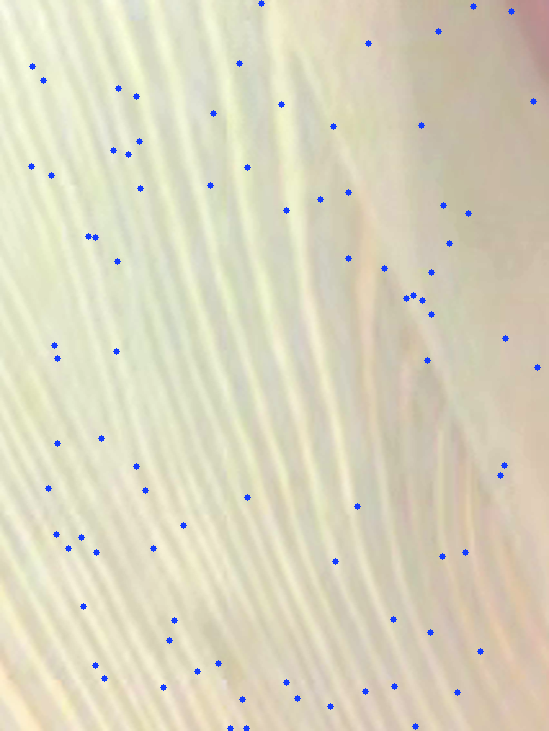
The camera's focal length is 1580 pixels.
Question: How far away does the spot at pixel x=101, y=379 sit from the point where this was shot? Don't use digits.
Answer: nine inches

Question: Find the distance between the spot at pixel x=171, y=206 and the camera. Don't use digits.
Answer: eight inches

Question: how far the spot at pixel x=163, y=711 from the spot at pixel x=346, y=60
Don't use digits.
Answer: four inches

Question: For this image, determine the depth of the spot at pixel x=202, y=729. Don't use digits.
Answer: nine inches

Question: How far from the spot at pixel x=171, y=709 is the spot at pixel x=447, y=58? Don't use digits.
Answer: four inches

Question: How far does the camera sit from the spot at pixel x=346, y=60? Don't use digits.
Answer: eight inches

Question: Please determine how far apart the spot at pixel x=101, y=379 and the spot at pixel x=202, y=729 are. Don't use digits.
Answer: two inches

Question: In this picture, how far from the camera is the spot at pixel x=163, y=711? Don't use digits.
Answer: nine inches

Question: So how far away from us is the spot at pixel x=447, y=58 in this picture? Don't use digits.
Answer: eight inches

